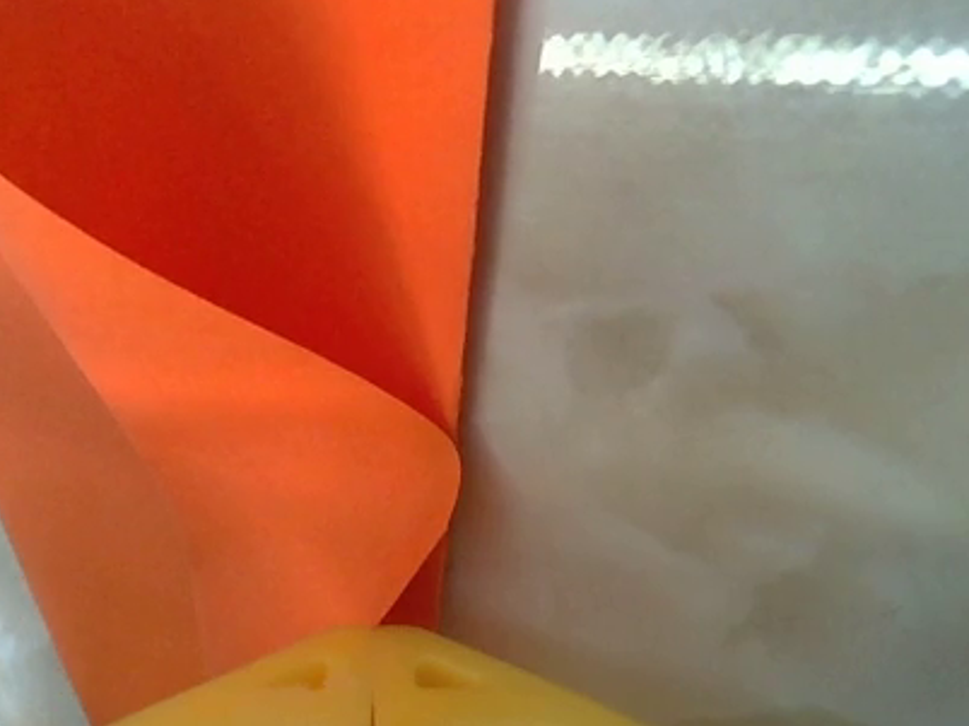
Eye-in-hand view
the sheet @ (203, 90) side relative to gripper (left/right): left
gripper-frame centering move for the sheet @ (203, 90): left by 0.7 in, then up by 2.0 in
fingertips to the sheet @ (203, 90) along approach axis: 1.0 in
